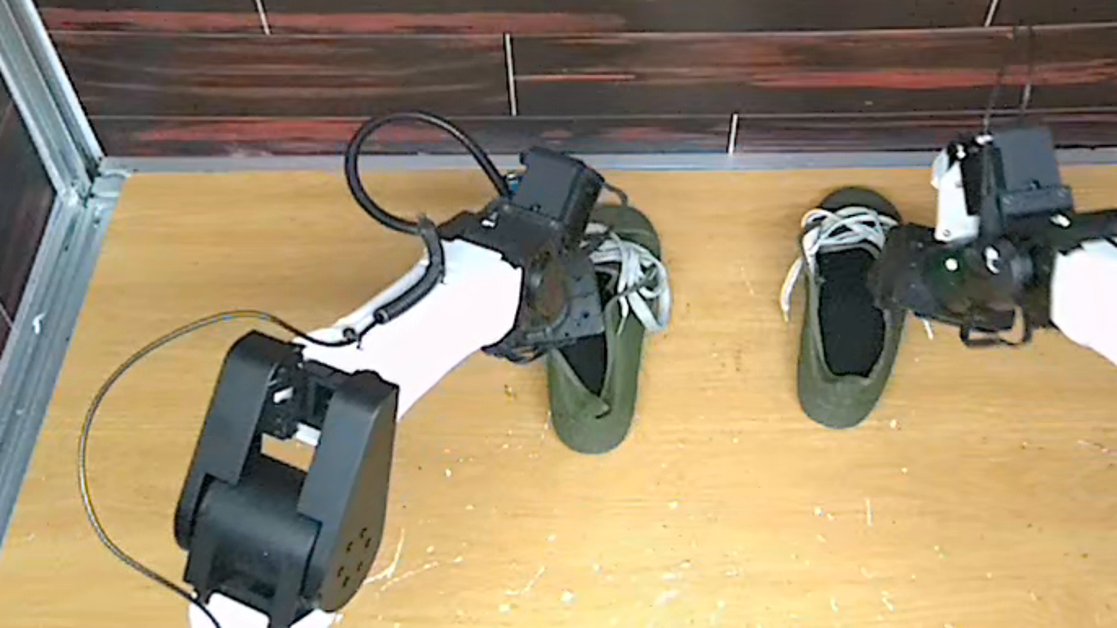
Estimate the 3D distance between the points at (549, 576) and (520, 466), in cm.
10.3
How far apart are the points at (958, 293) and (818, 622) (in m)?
0.28
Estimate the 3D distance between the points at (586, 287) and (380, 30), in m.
0.34
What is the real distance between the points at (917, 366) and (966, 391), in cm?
4.6
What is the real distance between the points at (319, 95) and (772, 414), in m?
0.54
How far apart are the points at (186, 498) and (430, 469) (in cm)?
40.2
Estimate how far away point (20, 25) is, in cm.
109.3
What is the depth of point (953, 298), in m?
0.86
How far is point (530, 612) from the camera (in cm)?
92.5
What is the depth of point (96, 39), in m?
1.13
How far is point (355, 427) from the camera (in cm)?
59.1
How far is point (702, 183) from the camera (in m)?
1.21
